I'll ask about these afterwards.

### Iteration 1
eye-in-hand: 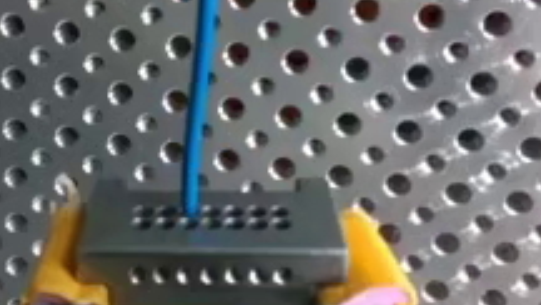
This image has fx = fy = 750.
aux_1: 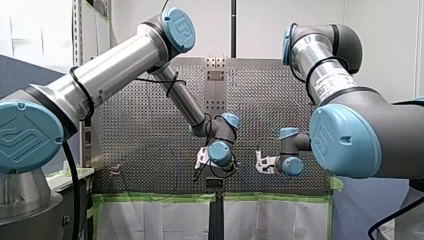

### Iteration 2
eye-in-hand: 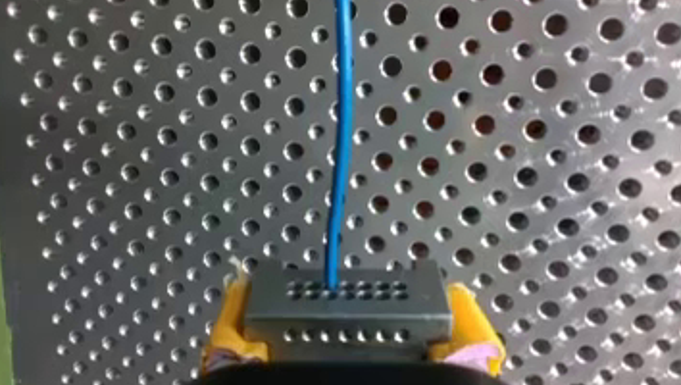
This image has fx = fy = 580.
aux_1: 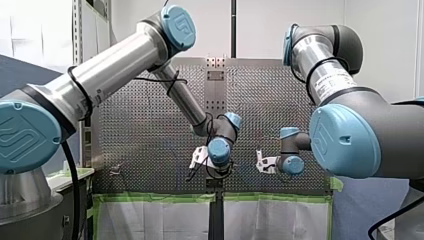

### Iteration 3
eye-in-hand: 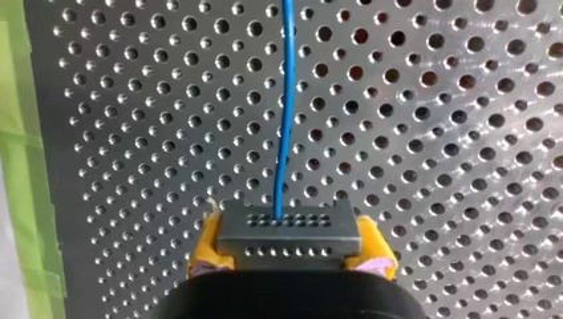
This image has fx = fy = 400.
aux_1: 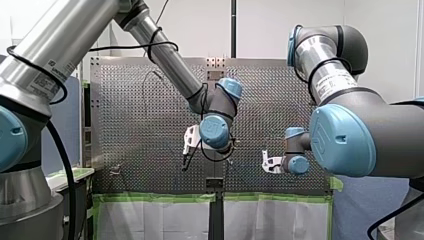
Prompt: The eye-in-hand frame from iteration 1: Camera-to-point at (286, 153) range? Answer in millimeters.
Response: I'd estimate 268 millimeters.

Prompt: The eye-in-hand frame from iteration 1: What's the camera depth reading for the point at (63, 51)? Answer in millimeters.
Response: Roughly 260 millimeters.

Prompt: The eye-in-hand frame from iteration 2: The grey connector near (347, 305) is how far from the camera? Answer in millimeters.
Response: It's 115 millimeters away.

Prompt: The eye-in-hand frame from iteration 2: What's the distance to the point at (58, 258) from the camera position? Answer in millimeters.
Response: Depth: 303 millimeters.

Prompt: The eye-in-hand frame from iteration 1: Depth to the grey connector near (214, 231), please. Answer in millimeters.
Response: I'd say 116 millimeters.

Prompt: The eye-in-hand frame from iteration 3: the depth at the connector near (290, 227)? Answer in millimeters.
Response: Approximately 117 millimeters.

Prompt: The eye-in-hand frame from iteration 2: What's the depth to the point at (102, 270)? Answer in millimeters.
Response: Maybe 300 millimeters.

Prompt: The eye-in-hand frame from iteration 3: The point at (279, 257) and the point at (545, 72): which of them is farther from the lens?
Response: Farther: the point at (545, 72)

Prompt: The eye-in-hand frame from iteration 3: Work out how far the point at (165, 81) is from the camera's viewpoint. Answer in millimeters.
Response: Roughly 257 millimeters from the viewpoint.

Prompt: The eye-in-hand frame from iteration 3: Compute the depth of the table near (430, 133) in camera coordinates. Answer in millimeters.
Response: Looks like 237 millimeters.

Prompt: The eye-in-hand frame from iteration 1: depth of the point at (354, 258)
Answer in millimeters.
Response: Somewhere near 118 millimeters.

